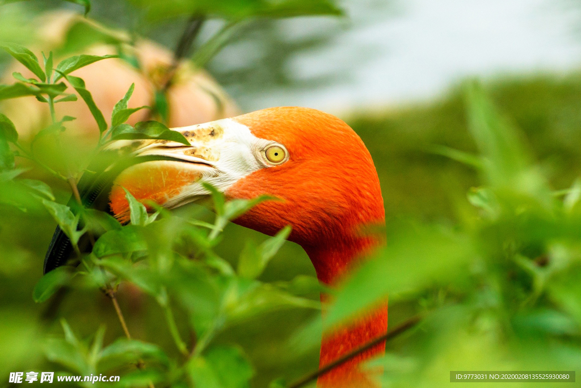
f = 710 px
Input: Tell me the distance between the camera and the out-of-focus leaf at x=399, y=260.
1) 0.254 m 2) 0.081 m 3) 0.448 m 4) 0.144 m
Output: 1
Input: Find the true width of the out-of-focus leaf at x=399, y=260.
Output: 0.021 m
